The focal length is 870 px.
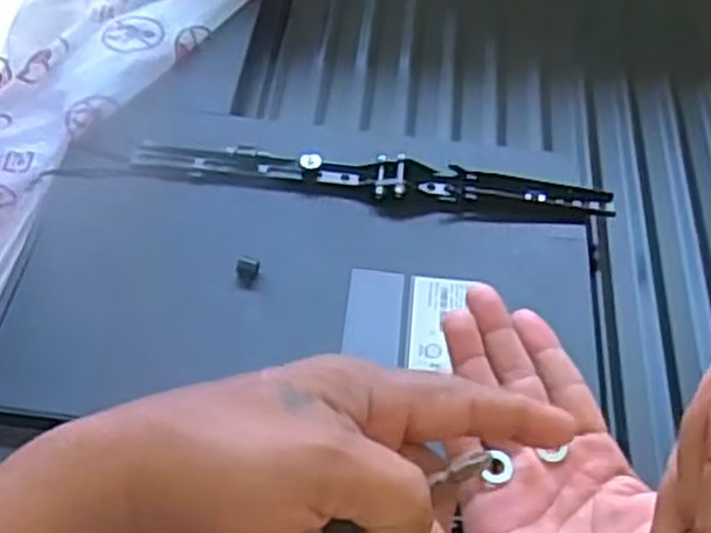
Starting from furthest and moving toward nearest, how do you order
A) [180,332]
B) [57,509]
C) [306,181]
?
1. [306,181]
2. [180,332]
3. [57,509]

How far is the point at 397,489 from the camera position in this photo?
26.7 centimetres

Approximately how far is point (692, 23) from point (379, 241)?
0.531 m

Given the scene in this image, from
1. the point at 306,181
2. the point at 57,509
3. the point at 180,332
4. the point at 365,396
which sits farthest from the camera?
the point at 306,181

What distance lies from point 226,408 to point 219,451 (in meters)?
0.015

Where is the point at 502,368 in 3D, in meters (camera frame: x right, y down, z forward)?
(0.070, 0.049, 0.414)

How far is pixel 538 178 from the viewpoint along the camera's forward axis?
0.779 meters

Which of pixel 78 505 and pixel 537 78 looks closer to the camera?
pixel 78 505

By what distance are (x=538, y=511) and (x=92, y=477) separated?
0.687ft

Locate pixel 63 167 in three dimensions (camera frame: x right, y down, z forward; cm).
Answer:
(-24.5, -8.3, 73.6)

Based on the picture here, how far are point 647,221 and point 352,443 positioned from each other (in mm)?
608

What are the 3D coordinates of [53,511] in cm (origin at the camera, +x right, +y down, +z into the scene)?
(-8.6, 7.0, 24.9)

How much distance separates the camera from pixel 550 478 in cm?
39.7

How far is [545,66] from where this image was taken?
93.1 centimetres

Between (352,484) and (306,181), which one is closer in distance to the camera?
(352,484)

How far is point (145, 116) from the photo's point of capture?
77.7 cm

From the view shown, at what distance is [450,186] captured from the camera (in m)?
0.758

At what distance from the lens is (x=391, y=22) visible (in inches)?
37.43

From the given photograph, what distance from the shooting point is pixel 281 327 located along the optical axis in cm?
67.6

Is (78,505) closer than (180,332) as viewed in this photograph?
Yes

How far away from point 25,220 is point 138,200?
91 mm

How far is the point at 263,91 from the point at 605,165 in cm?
34.3

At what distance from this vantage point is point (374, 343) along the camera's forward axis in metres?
0.673
